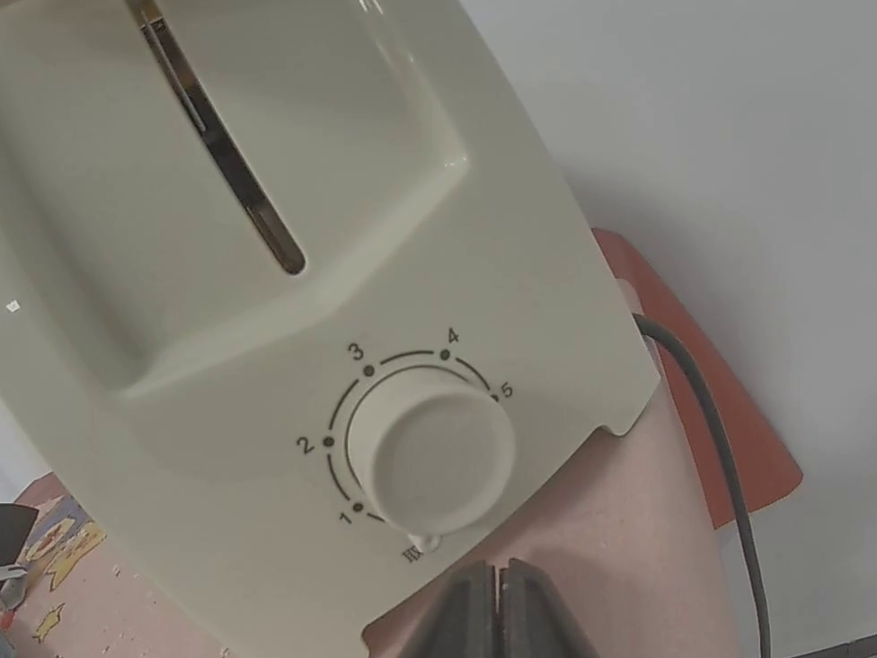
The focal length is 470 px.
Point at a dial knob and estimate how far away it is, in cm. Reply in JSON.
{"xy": [427, 441], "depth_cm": 8.3}
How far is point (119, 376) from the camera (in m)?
0.07
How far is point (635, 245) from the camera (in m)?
0.28
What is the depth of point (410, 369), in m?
0.09
